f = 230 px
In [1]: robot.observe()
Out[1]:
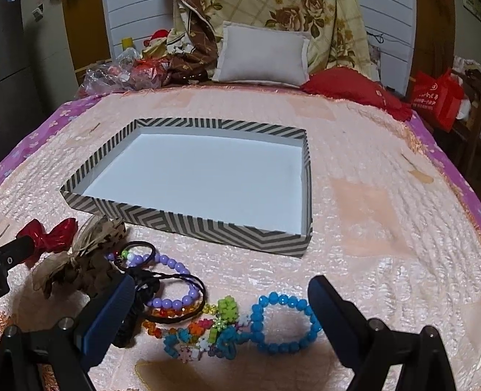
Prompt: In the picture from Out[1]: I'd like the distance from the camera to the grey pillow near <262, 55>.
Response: 32.8 inches

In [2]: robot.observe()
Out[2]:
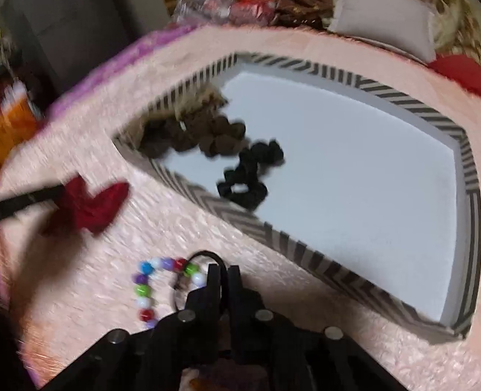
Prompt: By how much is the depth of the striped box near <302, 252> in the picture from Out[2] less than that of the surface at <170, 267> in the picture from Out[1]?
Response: 3.8 inches

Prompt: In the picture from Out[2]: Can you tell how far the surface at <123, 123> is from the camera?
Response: 11.2 inches

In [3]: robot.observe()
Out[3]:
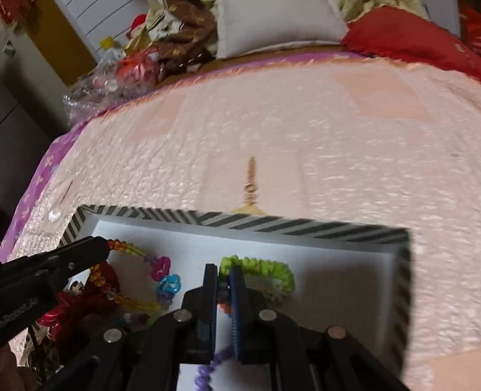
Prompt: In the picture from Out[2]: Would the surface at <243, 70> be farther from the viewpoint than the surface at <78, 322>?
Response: Yes

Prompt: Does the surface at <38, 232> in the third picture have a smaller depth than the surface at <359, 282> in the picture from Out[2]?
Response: No

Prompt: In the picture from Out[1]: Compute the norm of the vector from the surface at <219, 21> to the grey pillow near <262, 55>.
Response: 12.2 inches

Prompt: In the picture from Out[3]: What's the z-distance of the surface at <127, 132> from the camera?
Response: 15.6 inches

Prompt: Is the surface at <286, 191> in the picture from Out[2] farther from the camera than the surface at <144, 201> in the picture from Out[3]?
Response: No

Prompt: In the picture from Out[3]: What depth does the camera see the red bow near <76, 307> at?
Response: 5.9 inches

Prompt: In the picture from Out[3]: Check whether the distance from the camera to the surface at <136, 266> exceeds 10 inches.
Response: No

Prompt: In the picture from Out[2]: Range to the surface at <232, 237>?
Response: 6.1 inches

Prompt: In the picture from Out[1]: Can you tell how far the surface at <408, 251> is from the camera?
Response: 8.7 inches

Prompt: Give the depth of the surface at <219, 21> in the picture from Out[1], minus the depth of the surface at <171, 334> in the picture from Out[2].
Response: 31.0 inches

